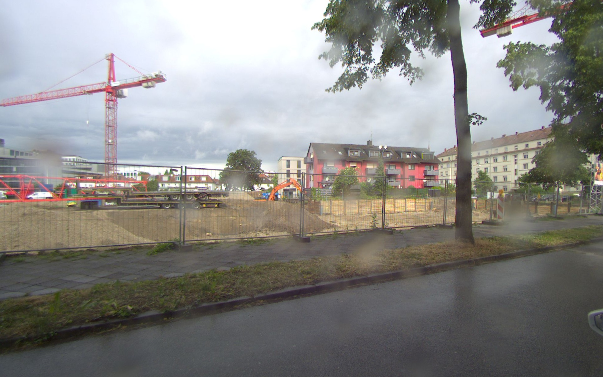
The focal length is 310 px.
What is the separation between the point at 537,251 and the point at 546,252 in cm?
22

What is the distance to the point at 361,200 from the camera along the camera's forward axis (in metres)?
55.8

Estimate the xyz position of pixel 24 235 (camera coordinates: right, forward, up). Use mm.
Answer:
(-13092, 14492, -2006)

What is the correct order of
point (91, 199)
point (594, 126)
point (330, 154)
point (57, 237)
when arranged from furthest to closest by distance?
1. point (330, 154)
2. point (91, 199)
3. point (57, 237)
4. point (594, 126)

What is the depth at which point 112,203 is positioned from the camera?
34.7 meters

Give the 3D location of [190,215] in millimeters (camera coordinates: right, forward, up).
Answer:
(-11050, 30198, -2319)

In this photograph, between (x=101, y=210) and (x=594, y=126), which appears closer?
(x=594, y=126)

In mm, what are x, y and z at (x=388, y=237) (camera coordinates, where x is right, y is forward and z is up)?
(2626, 9651, -1396)

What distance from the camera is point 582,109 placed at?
15.8 meters

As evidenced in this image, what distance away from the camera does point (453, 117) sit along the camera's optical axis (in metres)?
8.21

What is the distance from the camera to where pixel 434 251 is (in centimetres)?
739

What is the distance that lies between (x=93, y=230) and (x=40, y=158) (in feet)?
45.1

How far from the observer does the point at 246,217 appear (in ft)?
107

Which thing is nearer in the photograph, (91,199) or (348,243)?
(348,243)

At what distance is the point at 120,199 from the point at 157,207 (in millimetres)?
3168

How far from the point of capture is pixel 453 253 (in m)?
7.27

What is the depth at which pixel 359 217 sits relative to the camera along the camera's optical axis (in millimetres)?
42666

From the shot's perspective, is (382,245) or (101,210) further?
(101,210)

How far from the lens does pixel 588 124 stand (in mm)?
14692

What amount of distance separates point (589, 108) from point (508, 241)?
11.6m

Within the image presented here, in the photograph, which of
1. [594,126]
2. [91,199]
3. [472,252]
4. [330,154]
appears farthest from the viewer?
[330,154]

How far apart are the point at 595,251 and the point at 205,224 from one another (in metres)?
28.0

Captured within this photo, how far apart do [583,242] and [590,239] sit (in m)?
1.08
